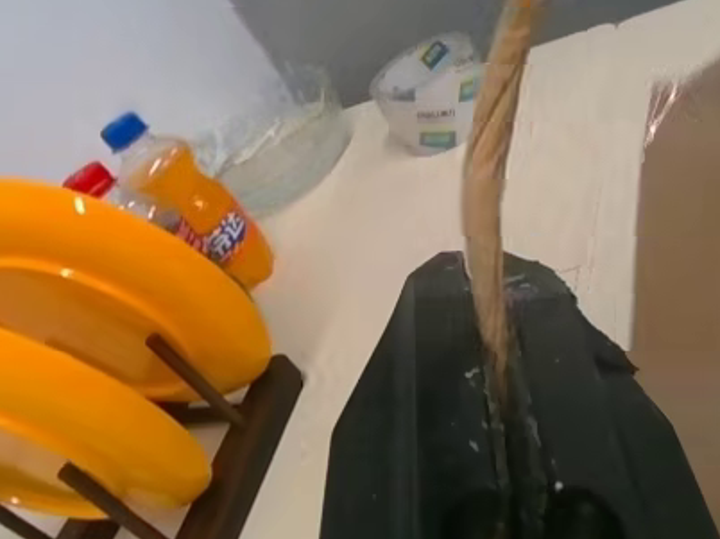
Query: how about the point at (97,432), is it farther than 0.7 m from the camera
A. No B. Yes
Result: A. No
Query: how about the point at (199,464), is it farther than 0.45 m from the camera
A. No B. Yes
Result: A. No
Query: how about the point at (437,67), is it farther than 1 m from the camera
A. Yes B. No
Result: B. No
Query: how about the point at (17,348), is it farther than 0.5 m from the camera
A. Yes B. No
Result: B. No
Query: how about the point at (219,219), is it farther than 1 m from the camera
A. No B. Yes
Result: A. No
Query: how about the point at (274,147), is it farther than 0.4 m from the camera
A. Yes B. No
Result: A. Yes
